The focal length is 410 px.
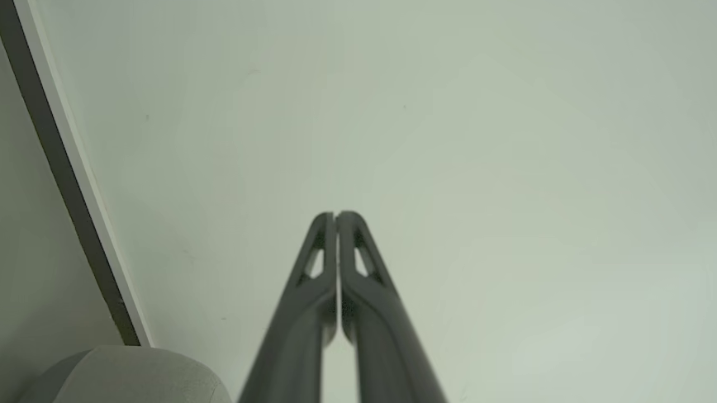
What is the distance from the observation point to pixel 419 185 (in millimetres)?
670

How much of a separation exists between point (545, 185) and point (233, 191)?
1.663 ft

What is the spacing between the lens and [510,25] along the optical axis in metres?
0.518

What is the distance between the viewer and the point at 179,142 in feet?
2.053

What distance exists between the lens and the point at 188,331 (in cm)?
92.1

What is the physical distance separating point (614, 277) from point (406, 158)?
1.485 feet

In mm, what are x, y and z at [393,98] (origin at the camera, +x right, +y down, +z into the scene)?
(48, -148, 580)

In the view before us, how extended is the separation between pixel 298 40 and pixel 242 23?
78mm

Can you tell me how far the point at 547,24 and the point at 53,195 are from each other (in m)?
0.795

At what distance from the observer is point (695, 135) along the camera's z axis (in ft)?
1.987

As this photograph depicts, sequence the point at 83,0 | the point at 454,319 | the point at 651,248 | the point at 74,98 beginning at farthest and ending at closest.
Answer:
the point at 454,319 → the point at 651,248 → the point at 74,98 → the point at 83,0

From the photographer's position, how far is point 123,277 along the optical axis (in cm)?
80.7

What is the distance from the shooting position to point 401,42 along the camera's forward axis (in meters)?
0.532

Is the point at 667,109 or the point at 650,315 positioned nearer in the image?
the point at 667,109

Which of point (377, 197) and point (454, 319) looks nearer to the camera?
point (377, 197)

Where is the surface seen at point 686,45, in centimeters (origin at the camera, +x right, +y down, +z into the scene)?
(42.2, -20.2, 53.0)

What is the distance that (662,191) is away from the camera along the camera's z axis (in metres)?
0.664

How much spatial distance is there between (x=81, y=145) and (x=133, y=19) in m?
0.247

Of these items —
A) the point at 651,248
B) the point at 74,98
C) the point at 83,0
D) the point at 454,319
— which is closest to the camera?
the point at 83,0

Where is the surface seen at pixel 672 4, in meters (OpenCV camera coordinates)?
(0.387, -0.242, 0.500)

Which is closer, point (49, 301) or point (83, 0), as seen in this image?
point (83, 0)

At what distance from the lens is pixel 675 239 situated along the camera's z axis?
2.353 ft

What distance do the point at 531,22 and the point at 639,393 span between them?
0.906 meters
